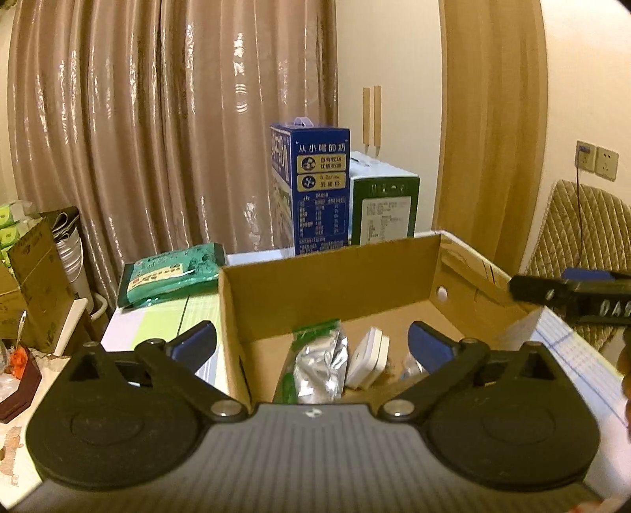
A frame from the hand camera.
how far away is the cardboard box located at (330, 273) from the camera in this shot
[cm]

Roughly 38.5 centimetres from the viewpoint.

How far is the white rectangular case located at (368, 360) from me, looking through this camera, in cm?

Approximately 29.7 centimetres.

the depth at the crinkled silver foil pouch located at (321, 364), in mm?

I'd estimate 321 millimetres.

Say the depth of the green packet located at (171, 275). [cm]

47.2 centimetres from the camera.

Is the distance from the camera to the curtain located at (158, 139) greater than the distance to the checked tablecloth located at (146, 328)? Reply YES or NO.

YES

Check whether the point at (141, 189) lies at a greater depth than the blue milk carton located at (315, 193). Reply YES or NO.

YES

